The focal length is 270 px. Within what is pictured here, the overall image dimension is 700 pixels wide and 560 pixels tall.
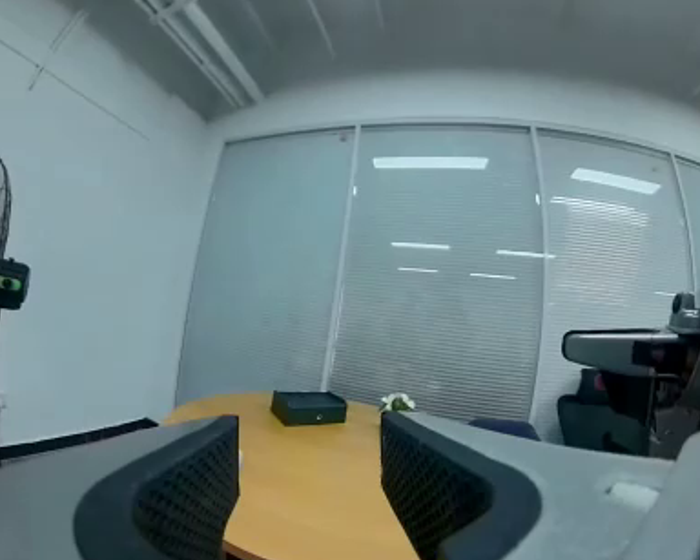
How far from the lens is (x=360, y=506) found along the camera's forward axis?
480 mm

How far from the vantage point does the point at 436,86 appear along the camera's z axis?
166.4cm

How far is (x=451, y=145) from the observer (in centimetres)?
159.1

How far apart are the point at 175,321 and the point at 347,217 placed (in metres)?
1.45

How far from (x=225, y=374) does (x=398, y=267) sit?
1.29 metres

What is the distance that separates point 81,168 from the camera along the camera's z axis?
1113 millimetres

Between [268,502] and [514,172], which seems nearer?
[268,502]

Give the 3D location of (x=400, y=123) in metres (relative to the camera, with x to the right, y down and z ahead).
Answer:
(0.349, -1.027, 1.674)

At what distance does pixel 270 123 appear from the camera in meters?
1.93

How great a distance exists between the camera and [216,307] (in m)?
1.75

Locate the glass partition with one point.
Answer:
(447, 298)

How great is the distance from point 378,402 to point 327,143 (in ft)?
5.50

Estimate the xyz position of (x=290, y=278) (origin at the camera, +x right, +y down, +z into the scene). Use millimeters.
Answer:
(-364, -11, 1667)

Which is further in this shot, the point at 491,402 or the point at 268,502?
the point at 491,402

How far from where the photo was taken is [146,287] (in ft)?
5.37

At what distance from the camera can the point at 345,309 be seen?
1569 millimetres

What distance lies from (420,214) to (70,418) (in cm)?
244.4

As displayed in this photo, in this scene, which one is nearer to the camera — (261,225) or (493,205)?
(493,205)
